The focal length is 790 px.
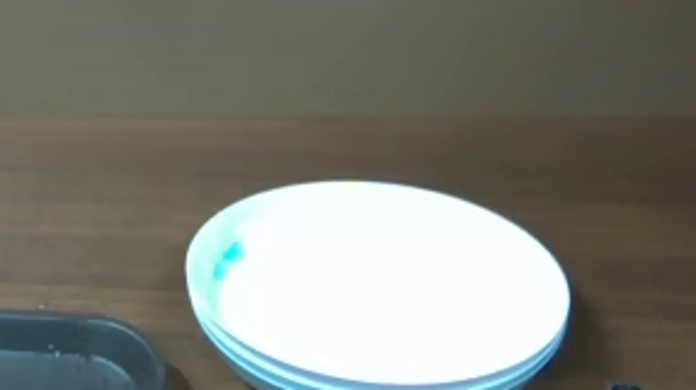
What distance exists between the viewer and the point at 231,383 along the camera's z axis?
365 mm

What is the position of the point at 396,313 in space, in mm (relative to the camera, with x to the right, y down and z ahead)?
(22, 59, 414)

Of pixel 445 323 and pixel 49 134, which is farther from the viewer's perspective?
pixel 49 134

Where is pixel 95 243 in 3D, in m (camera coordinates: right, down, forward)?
(-0.152, 0.030, 0.460)

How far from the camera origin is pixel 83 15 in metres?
0.573

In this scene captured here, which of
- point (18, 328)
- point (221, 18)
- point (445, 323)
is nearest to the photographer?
point (18, 328)

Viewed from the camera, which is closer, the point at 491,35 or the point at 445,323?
the point at 445,323

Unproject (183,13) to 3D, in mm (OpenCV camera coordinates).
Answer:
(-125, -137, 577)

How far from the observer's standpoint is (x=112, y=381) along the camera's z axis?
357mm

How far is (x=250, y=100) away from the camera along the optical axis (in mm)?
616

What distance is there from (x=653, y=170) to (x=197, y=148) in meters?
0.313

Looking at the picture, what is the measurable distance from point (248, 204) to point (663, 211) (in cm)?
25.5

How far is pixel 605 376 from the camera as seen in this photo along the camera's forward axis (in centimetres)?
38.6

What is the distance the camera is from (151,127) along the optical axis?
0.602m

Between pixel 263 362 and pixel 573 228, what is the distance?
234 mm

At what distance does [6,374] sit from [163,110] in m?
0.303

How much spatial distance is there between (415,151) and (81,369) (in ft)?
0.987

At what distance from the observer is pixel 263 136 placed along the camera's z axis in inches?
23.39

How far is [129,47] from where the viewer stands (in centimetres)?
58.8

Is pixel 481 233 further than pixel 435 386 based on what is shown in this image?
Yes

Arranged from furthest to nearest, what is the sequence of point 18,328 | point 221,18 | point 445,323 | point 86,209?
point 221,18, point 86,209, point 445,323, point 18,328

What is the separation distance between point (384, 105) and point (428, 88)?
0.035 m

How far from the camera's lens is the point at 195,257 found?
404mm
